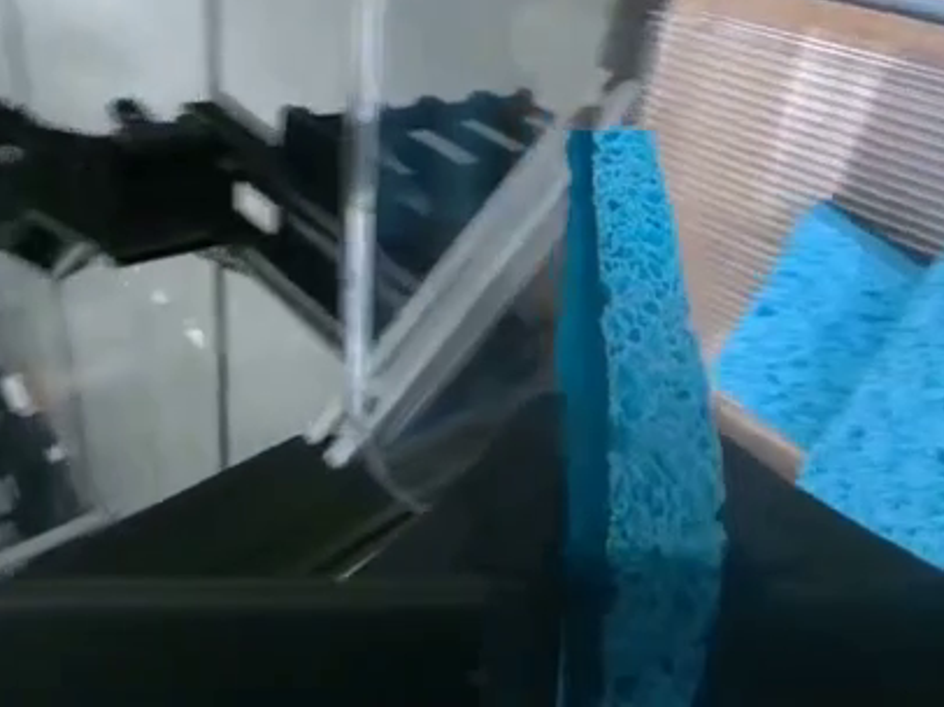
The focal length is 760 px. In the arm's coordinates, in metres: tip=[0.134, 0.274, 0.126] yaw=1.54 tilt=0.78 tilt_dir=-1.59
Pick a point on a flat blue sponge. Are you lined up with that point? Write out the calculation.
Flat blue sponge: pixel (640, 336)
Spot straight below the gripper: (909, 245)
Error right in the picture ≈ 0.016 m, ignoring height (the point only appears left of the landing spot because of the viewpoint)
Error up in the picture ≈ 0.024 m, ignoring height (the point only appears below the landing spot because of the viewpoint)
Picture right, in the arm's axes = (cos(yaw), sin(yaw)) = (cos(1.54), sin(1.54)) = (0.031, 1.000)
Picture up, in the arm's axes = (-sin(yaw), cos(yaw)) = (-1.000, 0.031)
Move = error right × picture right + error up × picture up = 0.016 × (0.031, 1.000) + 0.024 × (-1.000, 0.031) = (-0.024, 0.017) m
New position = tip + move = (0.134, 0.274) + (-0.024, 0.017) = (0.110, 0.291) m
Length of the move = √((-0.024)² + 0.017²) = 0.029 m
Lined up (within 0.02 m)? 0.029 ≥ 0.02, so no
